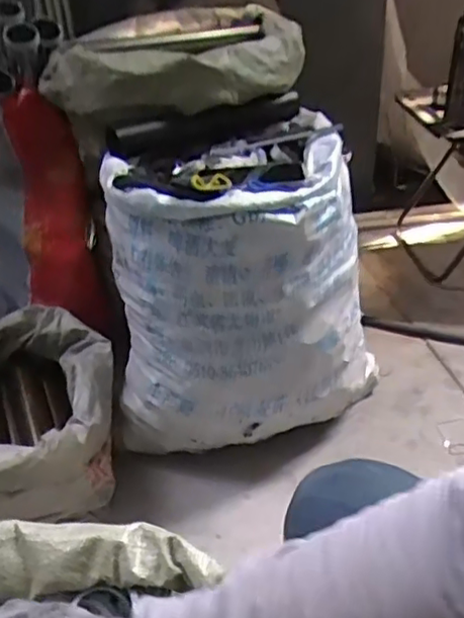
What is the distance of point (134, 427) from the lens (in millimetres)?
1122

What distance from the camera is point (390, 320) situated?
150.9 cm

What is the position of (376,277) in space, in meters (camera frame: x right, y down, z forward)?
(0.352, -0.076, 1.582)

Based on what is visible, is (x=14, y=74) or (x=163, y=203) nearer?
(x=163, y=203)

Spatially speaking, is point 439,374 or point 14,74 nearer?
point 14,74

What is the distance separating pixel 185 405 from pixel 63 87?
569 mm

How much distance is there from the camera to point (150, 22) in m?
1.29

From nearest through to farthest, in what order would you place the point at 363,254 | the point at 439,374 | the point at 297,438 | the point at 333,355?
the point at 333,355, the point at 297,438, the point at 439,374, the point at 363,254

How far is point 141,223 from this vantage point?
942 mm

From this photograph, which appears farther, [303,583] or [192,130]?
[192,130]

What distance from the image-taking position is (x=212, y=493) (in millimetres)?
1182

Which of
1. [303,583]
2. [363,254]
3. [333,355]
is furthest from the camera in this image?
[363,254]

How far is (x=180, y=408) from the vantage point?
3.453ft

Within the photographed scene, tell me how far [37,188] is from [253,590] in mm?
1035

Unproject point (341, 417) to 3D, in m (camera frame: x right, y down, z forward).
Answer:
(0.208, 0.206, 1.218)

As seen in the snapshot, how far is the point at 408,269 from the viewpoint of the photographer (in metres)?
1.61

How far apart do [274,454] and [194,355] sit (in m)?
0.31

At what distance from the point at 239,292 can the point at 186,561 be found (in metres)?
0.46

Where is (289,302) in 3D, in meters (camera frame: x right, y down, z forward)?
(0.086, -0.009, 0.966)

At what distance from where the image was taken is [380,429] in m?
1.23

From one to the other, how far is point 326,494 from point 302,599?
5.31 inches

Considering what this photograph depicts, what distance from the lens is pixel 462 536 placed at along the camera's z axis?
1.098 ft

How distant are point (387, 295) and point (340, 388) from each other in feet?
1.65
